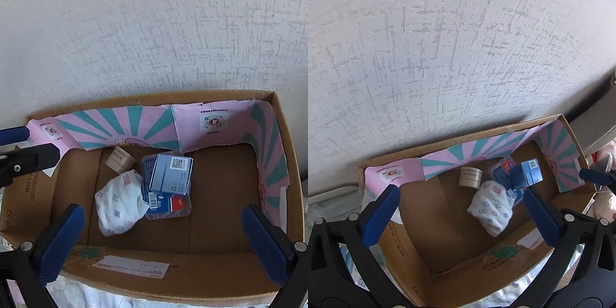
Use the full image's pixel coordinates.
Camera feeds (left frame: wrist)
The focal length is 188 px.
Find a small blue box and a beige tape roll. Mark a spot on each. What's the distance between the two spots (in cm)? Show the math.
Small blue box: pixel (171, 174), depth ≈ 18.4 cm
Beige tape roll: pixel (121, 160), depth ≈ 23.1 cm
Difference across the image ≈ 6.1 cm
Depth difference = 23.1 - 18.4 = 4.7 cm
Straight-line distance = √(difference across the image² + depth difference²) = √(6.1² + 4.7²) = 7.7 cm
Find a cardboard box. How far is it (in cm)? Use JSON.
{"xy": [288, 140], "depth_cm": 12.3}
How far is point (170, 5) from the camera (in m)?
0.099
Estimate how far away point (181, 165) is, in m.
0.186
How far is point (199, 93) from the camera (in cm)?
15.7
